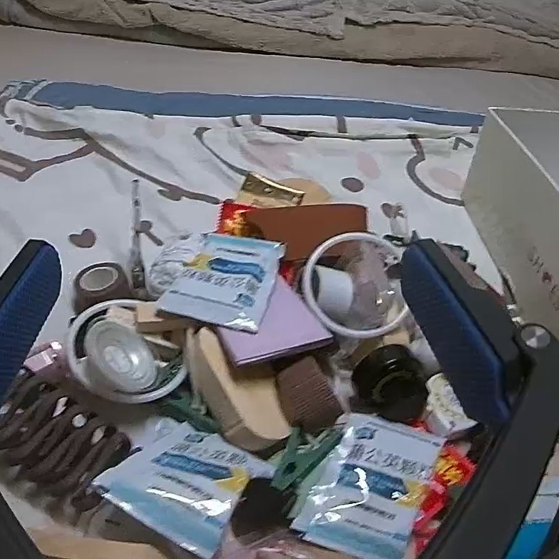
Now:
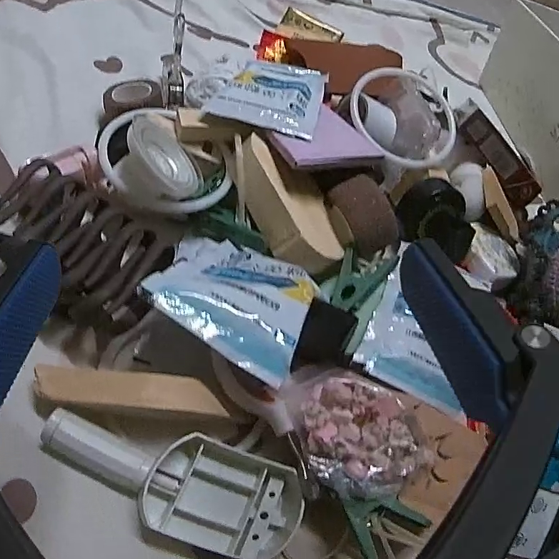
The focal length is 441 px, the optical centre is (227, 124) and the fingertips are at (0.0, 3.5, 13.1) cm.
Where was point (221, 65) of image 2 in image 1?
[182, 243]
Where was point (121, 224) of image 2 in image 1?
[87, 419]
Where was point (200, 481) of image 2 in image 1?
out of view
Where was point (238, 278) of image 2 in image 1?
[182, 468]
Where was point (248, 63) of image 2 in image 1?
[207, 241]
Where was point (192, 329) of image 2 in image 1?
[138, 517]
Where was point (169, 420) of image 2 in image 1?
out of view
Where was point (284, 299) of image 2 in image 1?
[217, 490]
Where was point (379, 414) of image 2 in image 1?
out of view
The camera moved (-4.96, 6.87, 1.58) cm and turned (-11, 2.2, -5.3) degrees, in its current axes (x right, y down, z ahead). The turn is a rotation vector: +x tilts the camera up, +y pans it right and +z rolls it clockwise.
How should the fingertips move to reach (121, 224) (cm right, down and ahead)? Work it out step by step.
Match in image 1: (87, 419)
Lens distortion: too large to triangulate
Depth ≈ 20.1 cm
Right of the camera ≈ -5.0 cm
Down from the camera ≈ 4.8 cm
From the fingertips = (right, down, depth) − fingertips = (-5.0, 4.8, 20.1) − (0.0, 3.5, 13.1) = (-5.0, 1.3, 7.0) cm
Would closing now pinch that exact spot? no
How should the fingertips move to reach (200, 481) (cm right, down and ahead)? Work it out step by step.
Match in image 1: out of view, so can't triangulate
Depth ≈ 13.3 cm
Right of the camera ≈ -1.1 cm
Down from the camera ≈ 14.3 cm
From the fingertips = (right, down, depth) − fingertips = (-1.1, 14.3, 13.3) − (0.0, 3.5, 13.1) = (-1.1, 10.8, 0.2) cm
Would closing now pinch that exact spot? no
